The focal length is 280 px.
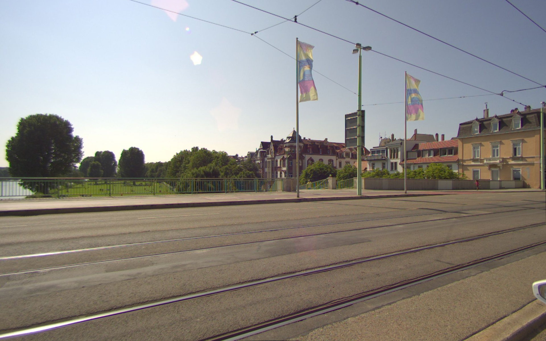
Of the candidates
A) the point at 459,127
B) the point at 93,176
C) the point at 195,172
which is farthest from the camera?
the point at 459,127

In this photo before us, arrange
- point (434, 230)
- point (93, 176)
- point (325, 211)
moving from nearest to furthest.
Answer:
point (434, 230) < point (325, 211) < point (93, 176)

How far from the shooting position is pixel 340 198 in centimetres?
1820

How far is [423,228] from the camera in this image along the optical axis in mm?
7432

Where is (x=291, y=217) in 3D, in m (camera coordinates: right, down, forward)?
(0.52, 1.38, 8.95)

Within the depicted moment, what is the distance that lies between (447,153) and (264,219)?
53559mm

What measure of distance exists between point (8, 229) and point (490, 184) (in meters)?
46.1

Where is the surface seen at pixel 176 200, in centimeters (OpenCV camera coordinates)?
(-495, 133, 1407)

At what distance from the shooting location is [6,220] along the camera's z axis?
29.0 feet

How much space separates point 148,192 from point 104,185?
2441 millimetres

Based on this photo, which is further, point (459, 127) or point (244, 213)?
point (459, 127)

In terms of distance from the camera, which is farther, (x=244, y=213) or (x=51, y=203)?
(x=51, y=203)

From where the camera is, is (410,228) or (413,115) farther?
(413,115)

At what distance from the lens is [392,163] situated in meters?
62.2

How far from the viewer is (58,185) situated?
50.7ft

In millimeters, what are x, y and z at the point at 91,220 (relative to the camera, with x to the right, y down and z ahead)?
(-5698, 1432, 8706)

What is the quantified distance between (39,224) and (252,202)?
9.31 meters

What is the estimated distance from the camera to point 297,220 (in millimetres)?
8372

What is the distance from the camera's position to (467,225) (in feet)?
26.0

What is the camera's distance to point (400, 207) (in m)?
11.8

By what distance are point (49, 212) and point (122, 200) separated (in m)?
2.95

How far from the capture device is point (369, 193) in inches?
812

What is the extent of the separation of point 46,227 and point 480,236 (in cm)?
1107
